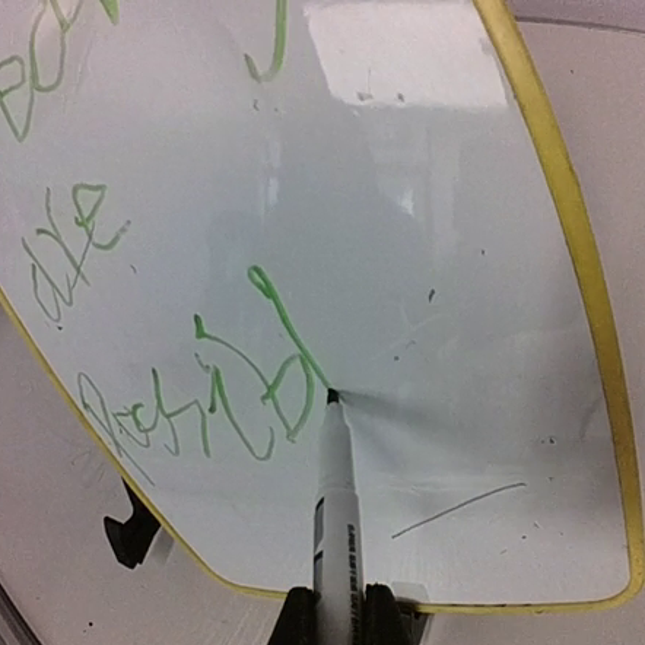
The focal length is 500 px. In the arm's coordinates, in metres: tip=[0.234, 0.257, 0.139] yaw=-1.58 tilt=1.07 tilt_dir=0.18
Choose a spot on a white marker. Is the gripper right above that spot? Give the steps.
White marker: pixel (339, 572)
Spot straight below the gripper: (353, 603)
Error right in the picture ~ 0.000 m
Error up in the picture ~ 0.006 m
Picture right, in the arm's axes = (cos(yaw), sin(yaw)) = (cos(-1.58), sin(-1.58)) = (-0.009, -1.000)
Picture up, in the arm's axes = (-sin(yaw), cos(yaw)) = (1.000, -0.009)
Move = error right * picture right + error up * picture up = 0.000 * (-0.009, -1.000) + 0.006 * (1.000, -0.009) = (0.006, 0.000) m
Target = tip + move = (0.234, 0.257) + (0.006, 0.000) = (0.240, 0.257) m
Distance to move = sqrt(0.006**2 + 0.000**2) = 0.006 m
Lined up (within 0.02 m)? 0.006 < 0.02, so yes
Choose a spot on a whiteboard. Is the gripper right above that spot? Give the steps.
Whiteboard: pixel (247, 207)
Spot straight below the gripper: (353, 603)
Error right in the picture ~ -0.014 m
Error up in the picture ~ 0.084 m
Picture right, in the arm's axes = (cos(yaw), sin(yaw)) = (cos(-1.58), sin(-1.58)) = (-0.009, -1.000)
Picture up, in the arm's axes = (-sin(yaw), cos(yaw)) = (1.000, -0.009)
Move = error right * picture right + error up * picture up = -0.014 * (-0.009, -1.000) + 0.084 * (1.000, -0.009) = (0.084, 0.013) m
Target = tip + move = (0.234, 0.257) + (0.084, 0.013) = (0.318, 0.270) m
Distance to move = sqrt(0.084**2 + 0.013**2) = 0.085 m
Lined up (within 0.02 m)? 0.085 >= 0.02, so no
